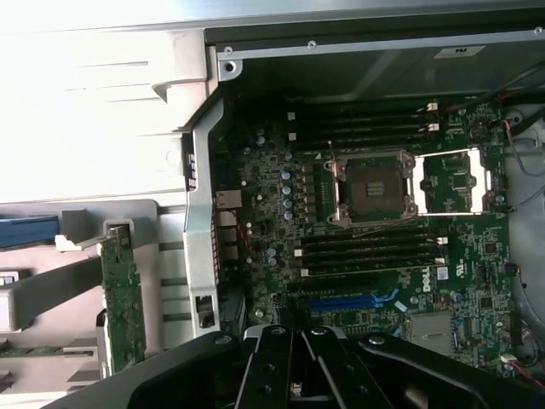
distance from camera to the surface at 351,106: 34.4 cm
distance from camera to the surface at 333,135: 34.5 cm
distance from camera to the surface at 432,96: 34.0 cm
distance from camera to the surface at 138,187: 36.6 cm
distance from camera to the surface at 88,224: 36.1 cm
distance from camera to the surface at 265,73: 24.0 cm
